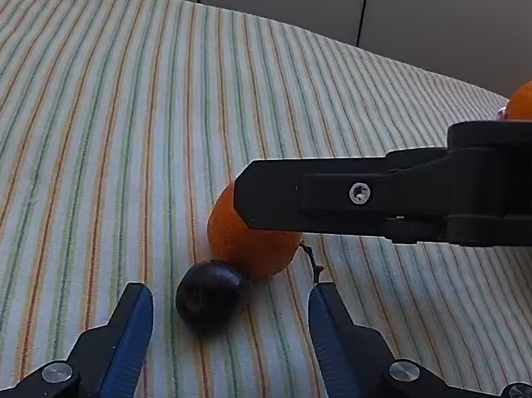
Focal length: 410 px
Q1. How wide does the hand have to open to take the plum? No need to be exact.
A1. 2 centimeters

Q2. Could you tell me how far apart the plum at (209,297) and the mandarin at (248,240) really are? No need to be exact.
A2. 2 centimeters

